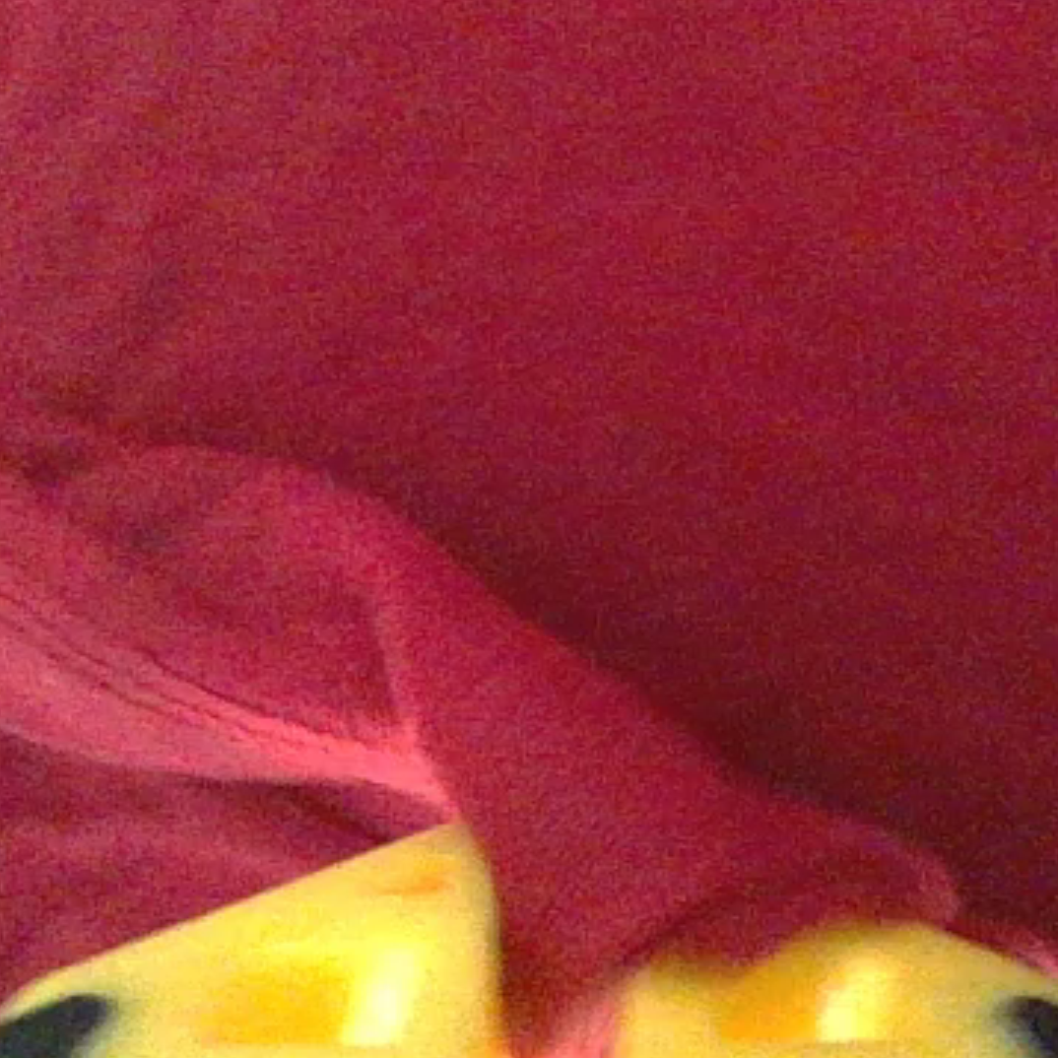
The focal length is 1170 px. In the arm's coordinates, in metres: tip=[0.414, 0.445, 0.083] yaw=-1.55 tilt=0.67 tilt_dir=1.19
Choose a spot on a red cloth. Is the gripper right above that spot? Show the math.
Red cloth: pixel (710, 305)
Spot straight below the gripper: (855, 657)
Offset right in the image ≈ -0.020 m
Offset up in the image ≈ 0.041 m
Image right, in the arm's axes = (cos(yaw), sin(yaw)) = (cos(-1.55), sin(-1.55)) = (0.021, -1.000)
Image up, in the arm's axes = (-sin(yaw), cos(yaw)) = (1.000, 0.021)
Move = offset right * image right + offset up * image up = -0.020 * (0.021, -1.000) + 0.041 * (1.000, 0.021) = (0.041, 0.021) m
New position = tip + move = (0.414, 0.445) + (0.041, 0.021) = (0.455, 0.466) m
Length of the move = sqrt(0.041^2 + 0.021^2) = 0.046 m
Lined up (within 0.02 m)? 0.046 >= 0.02, so no
